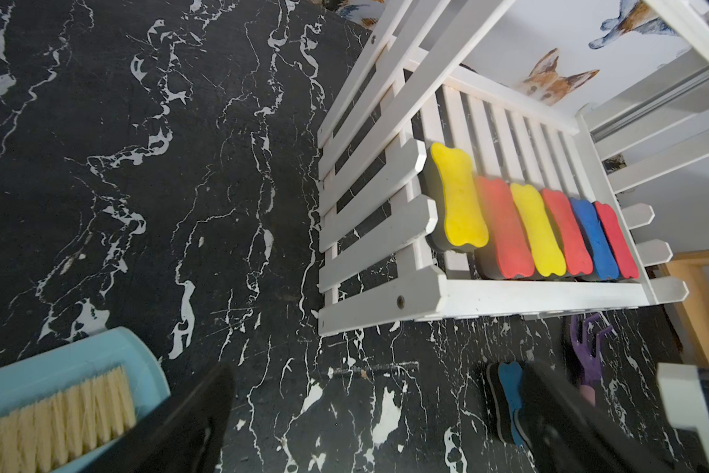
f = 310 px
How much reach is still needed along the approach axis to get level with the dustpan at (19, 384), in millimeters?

53mm

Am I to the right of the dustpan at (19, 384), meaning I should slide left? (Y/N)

Y

